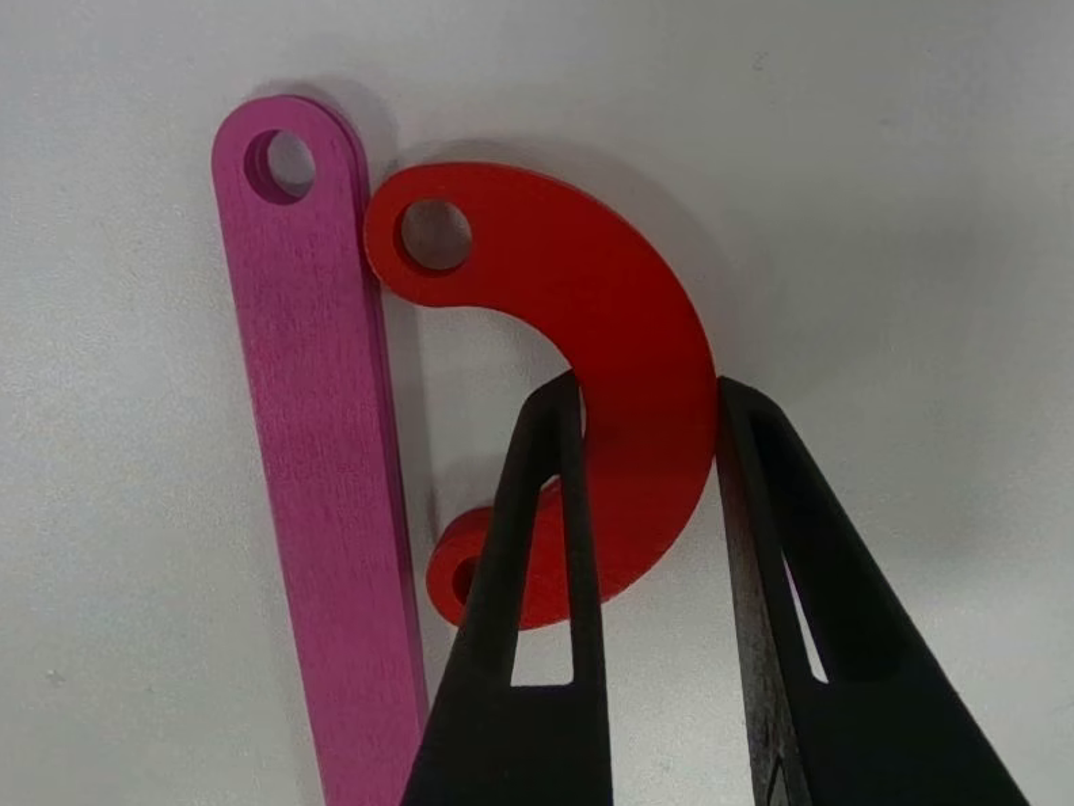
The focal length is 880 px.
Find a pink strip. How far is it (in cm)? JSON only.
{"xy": [292, 243], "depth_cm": 11.5}
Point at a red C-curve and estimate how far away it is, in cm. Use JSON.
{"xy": [563, 266], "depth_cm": 11.1}
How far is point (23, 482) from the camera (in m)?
0.14
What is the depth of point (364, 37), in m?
0.11
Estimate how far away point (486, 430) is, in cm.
13.0
